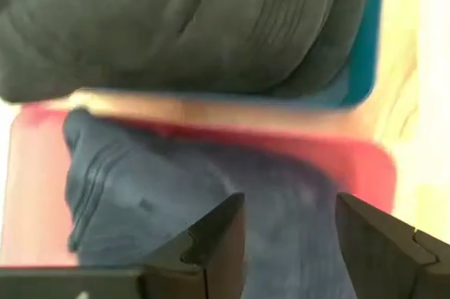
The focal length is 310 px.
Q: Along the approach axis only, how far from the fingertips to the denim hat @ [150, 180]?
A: 5.3 centimeters.
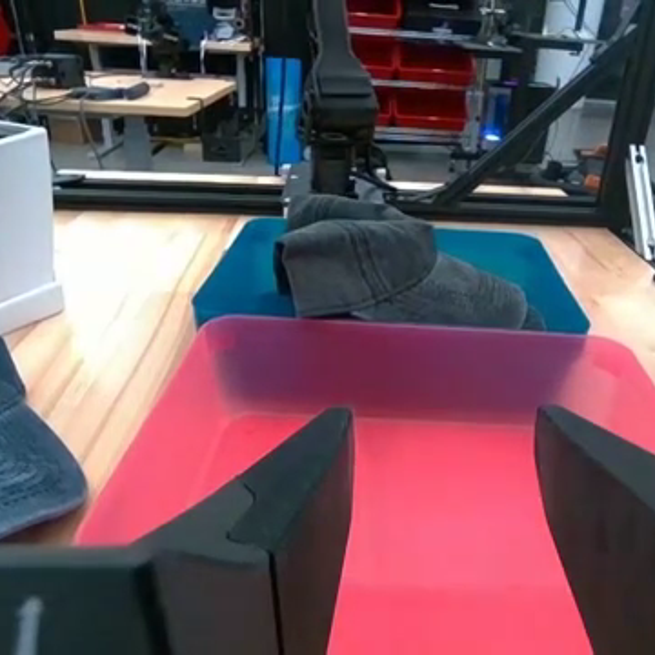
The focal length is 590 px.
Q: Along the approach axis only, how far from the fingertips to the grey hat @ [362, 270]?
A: 24.9 centimeters.
